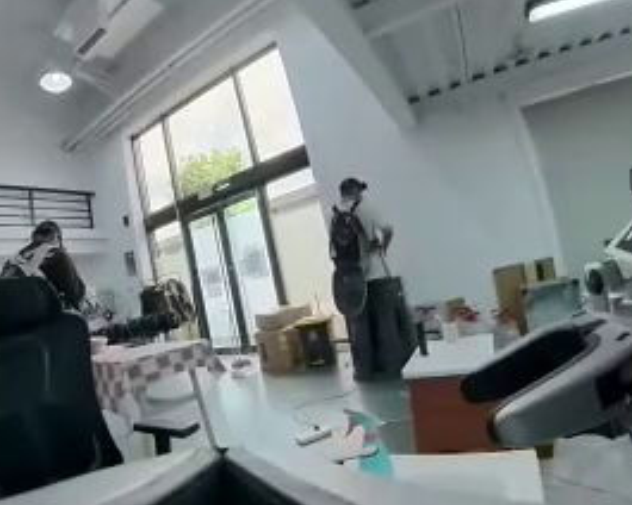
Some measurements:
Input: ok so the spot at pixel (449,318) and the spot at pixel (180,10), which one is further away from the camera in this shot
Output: The spot at pixel (180,10)
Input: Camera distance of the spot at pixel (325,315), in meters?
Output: Approximately 4.63 m
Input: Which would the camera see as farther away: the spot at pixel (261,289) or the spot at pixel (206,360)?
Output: The spot at pixel (261,289)
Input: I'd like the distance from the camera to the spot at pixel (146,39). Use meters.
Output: Approximately 5.04 m
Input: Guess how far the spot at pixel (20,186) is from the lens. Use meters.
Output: Approximately 5.04 m
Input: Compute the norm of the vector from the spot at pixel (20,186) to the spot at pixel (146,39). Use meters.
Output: Approximately 3.51 m
